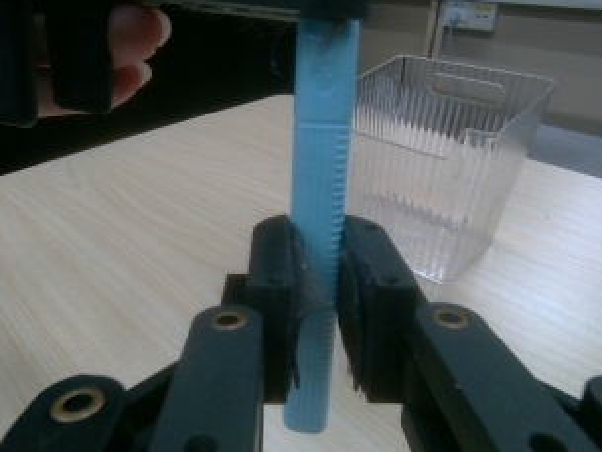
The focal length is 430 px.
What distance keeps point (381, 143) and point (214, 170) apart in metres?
0.202

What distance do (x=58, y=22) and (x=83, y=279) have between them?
20.1 centimetres

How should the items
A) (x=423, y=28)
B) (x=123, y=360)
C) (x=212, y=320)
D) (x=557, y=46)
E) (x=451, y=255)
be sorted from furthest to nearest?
(x=423, y=28)
(x=557, y=46)
(x=451, y=255)
(x=123, y=360)
(x=212, y=320)

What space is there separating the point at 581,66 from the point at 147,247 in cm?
131.2

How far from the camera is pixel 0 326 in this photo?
23.9 centimetres

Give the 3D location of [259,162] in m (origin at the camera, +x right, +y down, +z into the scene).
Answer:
(-0.042, -0.063, 0.427)

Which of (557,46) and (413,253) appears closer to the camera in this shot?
(413,253)

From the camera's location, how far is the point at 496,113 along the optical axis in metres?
0.293

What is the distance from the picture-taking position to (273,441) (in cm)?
19.0

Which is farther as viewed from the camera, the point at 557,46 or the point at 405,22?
the point at 405,22

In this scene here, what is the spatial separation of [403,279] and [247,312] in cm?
2.7

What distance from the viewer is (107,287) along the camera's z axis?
0.269m

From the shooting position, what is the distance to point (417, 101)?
32.6 centimetres

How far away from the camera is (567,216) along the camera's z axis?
0.354m

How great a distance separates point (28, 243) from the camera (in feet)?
1.003

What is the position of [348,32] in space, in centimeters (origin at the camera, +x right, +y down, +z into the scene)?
(0.8, -3.3, 7.3)

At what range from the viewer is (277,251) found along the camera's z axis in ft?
0.258

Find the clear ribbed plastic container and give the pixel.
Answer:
(439, 164)
